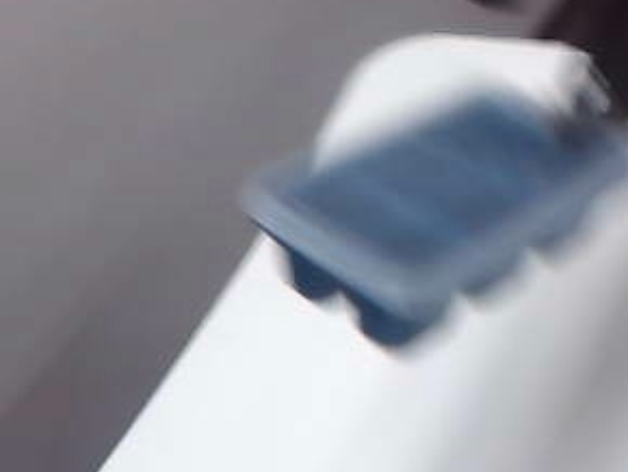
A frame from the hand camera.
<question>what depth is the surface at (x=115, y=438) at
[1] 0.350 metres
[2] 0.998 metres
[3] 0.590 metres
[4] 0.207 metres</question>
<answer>2</answer>
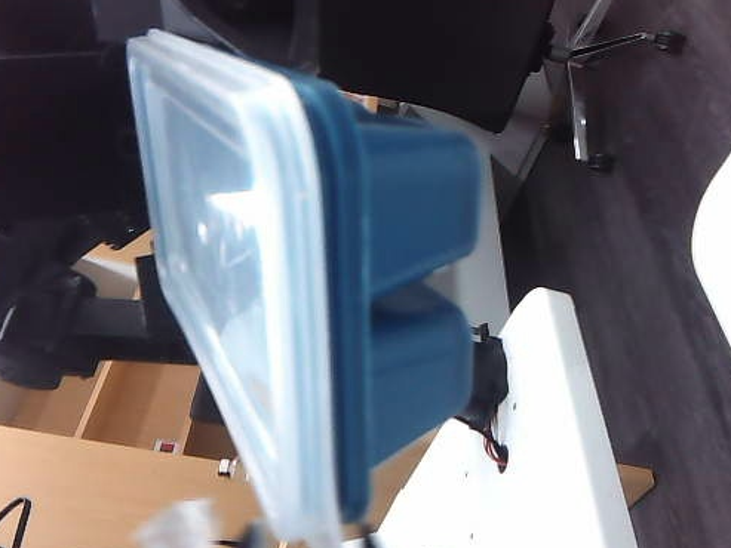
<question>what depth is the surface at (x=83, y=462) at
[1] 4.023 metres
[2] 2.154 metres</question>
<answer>2</answer>
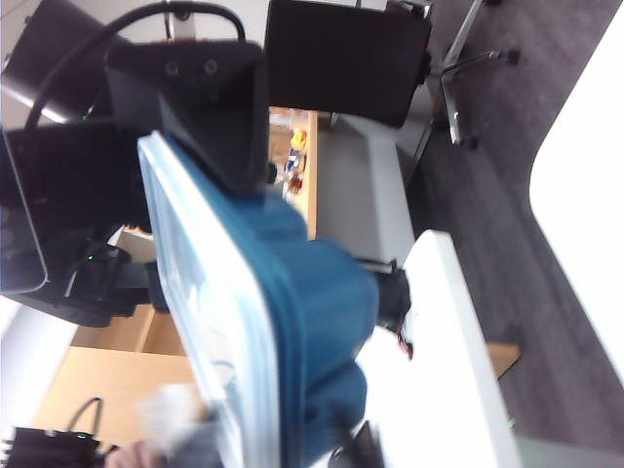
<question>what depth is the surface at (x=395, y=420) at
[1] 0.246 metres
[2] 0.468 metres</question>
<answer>2</answer>
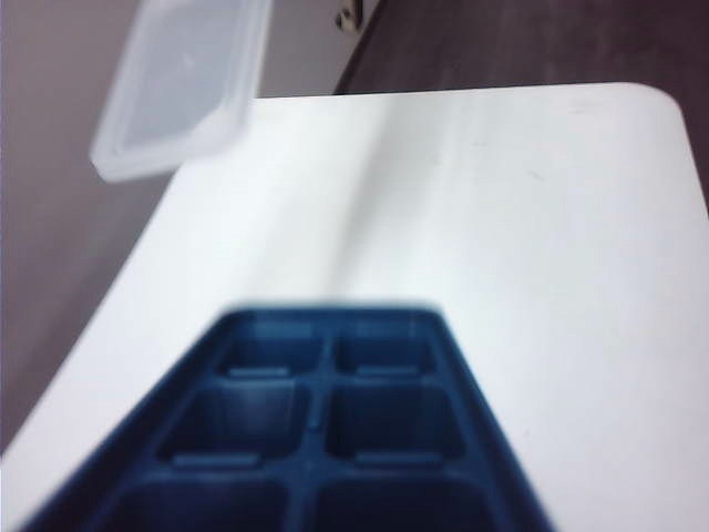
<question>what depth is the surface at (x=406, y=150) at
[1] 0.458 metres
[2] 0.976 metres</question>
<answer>1</answer>
